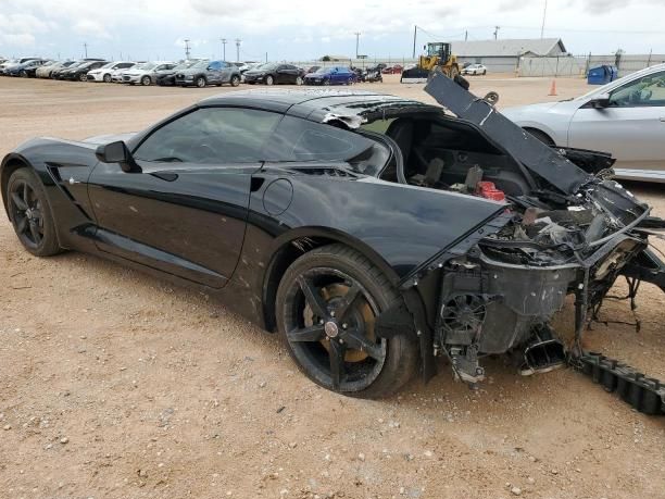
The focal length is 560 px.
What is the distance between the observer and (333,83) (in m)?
35.0

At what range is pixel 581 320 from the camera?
2.66m

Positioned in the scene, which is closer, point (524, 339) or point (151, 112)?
point (524, 339)

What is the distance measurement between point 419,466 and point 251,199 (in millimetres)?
1572

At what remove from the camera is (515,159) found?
3754 millimetres

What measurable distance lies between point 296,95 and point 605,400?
97.6 inches

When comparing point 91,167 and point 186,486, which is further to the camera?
point 91,167

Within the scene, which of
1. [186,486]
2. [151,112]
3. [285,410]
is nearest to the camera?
[186,486]

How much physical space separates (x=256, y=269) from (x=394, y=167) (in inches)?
36.3

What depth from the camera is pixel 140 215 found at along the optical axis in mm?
3615

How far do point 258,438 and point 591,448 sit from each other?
5.01 ft

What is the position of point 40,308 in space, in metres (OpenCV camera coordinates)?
(-2.00, 0.40, 3.80)

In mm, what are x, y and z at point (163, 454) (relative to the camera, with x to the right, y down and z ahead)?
(-752, 914, 2469)

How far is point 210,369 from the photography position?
3131 millimetres

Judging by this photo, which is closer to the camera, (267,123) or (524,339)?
(524,339)

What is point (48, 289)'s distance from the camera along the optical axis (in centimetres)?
407

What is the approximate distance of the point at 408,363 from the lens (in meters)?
2.62

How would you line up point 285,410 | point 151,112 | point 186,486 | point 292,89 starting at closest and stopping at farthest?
point 186,486, point 285,410, point 292,89, point 151,112

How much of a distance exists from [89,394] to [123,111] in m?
16.0

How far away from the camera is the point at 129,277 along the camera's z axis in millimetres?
4286

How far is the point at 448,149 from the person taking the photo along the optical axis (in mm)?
4203

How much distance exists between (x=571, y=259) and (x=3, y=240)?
4816 millimetres

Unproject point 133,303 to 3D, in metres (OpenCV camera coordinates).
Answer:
(-1.39, 0.38, 3.88)
